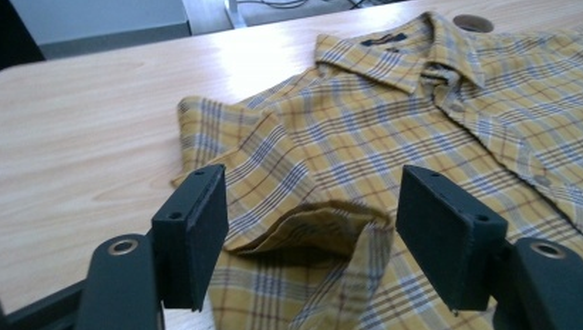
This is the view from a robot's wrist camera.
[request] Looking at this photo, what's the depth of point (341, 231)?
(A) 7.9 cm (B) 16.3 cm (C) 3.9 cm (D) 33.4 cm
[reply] (B) 16.3 cm
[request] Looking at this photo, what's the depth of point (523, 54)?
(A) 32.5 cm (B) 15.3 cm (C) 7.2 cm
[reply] (A) 32.5 cm
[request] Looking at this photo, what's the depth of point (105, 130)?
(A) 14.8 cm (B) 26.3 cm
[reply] (B) 26.3 cm
